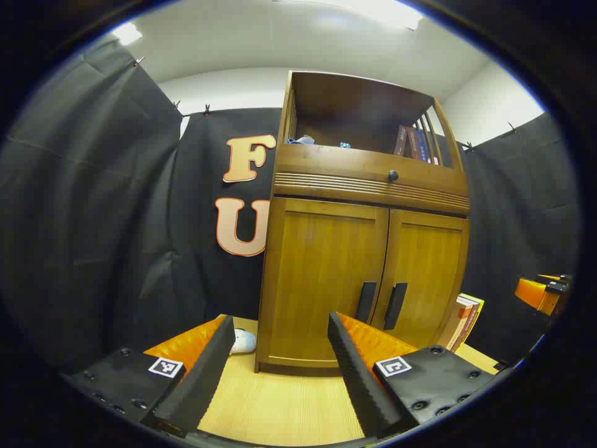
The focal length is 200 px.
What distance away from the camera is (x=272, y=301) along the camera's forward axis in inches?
17.37

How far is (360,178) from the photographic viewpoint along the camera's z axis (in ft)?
1.485

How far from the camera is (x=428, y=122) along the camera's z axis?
2.073 feet

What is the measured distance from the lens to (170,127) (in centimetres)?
89.3

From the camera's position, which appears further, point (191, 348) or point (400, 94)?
point (400, 94)

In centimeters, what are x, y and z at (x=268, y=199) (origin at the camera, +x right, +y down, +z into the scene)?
(-14.9, -14.0, 97.5)

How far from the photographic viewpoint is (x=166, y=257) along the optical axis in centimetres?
85.8

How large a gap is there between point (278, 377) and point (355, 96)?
1.253 metres

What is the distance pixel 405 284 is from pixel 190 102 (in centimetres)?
172.2

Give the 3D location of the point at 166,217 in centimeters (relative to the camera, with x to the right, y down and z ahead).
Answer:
(-69.6, -4.2, 88.5)

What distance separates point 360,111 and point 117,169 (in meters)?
1.177

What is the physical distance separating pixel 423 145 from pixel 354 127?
15.53 inches

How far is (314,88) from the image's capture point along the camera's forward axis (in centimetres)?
66.2

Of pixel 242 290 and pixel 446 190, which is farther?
pixel 242 290

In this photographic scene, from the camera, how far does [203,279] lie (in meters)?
0.974

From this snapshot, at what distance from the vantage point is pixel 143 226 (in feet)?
2.461

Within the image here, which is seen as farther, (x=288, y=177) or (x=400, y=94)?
(x=400, y=94)

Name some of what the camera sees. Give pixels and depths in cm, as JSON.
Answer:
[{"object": "wooden shoe cabinet", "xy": [320, 280], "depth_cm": 44.4}, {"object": "round knob", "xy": [393, 177], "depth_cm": 43.5}]
